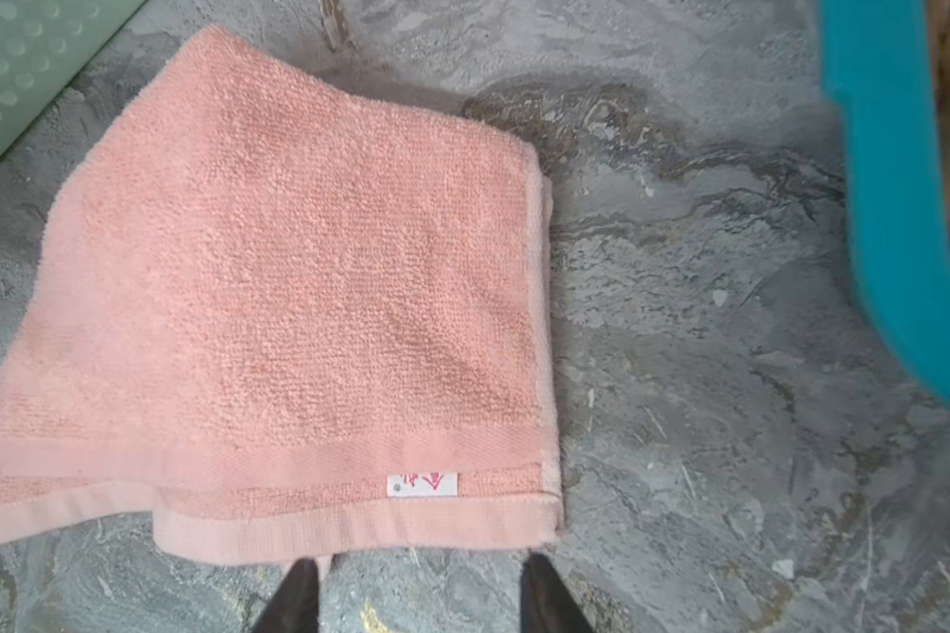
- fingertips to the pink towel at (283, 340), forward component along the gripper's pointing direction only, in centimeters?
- Approximately 10.9 cm.
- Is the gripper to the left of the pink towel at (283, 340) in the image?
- nope
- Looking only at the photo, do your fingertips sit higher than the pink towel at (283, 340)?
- Nope.
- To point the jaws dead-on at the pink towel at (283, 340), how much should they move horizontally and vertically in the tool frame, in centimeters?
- 4.9 cm left, then 2.1 cm down.
